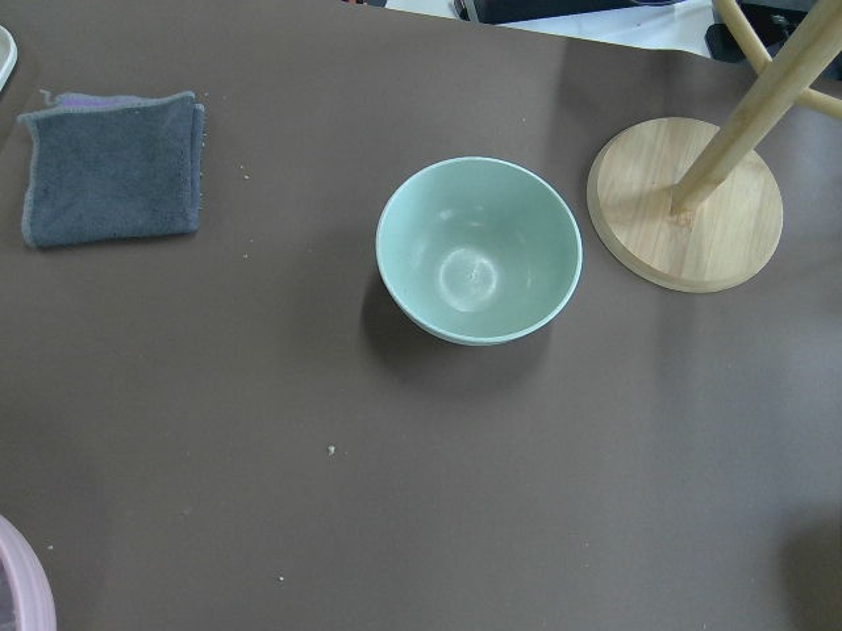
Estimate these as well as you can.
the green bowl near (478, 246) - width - 132 millimetres
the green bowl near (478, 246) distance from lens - 441 millimetres
